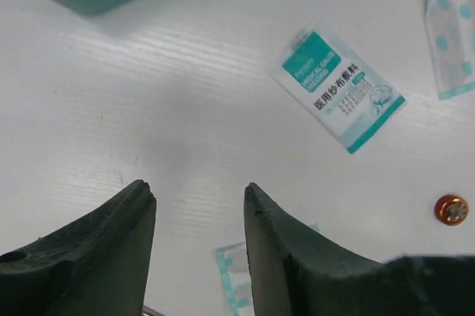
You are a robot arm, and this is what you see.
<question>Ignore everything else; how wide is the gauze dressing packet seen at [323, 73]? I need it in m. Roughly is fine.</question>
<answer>0.06 m, roughly.</answer>
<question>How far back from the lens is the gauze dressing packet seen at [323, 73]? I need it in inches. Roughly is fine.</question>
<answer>Estimated at 11 in.</answer>
